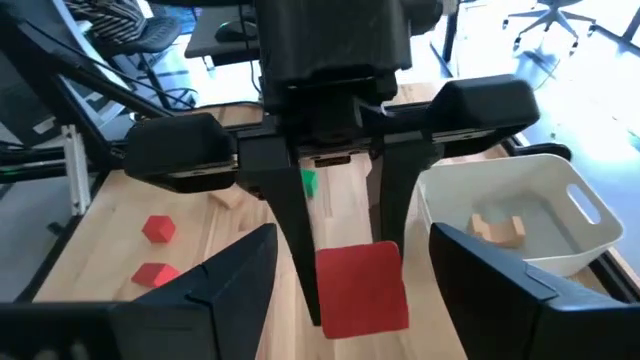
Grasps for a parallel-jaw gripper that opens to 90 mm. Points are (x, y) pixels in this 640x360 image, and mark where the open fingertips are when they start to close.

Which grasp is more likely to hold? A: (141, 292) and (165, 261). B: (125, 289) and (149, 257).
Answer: A

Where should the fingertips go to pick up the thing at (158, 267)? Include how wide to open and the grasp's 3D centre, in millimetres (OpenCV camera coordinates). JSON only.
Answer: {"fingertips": [[142, 293], [164, 260]], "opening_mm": 50, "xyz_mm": [-234, 129, 436]}

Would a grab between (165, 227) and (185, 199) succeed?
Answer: No

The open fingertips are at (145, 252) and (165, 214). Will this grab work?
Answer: Yes

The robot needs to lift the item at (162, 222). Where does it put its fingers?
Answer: [[135, 238], [182, 236]]

